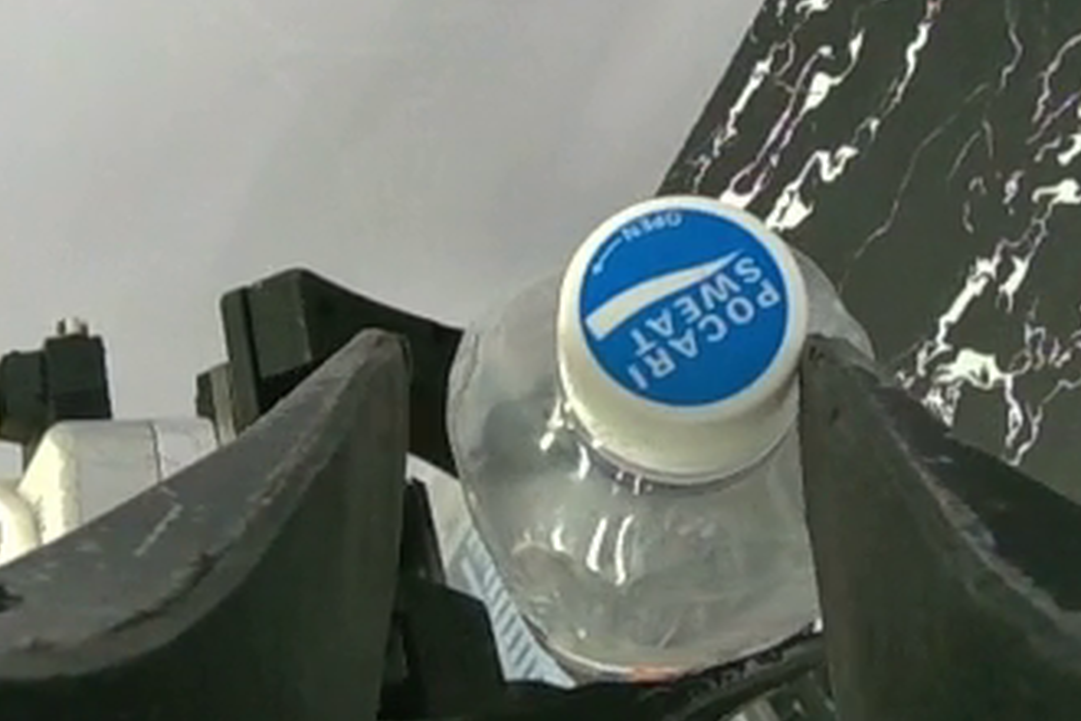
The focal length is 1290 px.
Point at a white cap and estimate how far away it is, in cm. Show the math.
Pixel: (682, 322)
Endpoints: (682, 198), (682, 480)
Span in the image = 480 - 198 = 282 px
Actual span ~ 3.7 cm
Distance from the camera = focal length * actual span / span in the image = 1290 * 3.7 / 282 = 16.9 cm
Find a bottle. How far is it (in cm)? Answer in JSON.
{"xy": [624, 401], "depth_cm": 16.3}
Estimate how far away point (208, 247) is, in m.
0.684
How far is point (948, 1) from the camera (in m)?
0.577
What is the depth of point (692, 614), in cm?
19.3
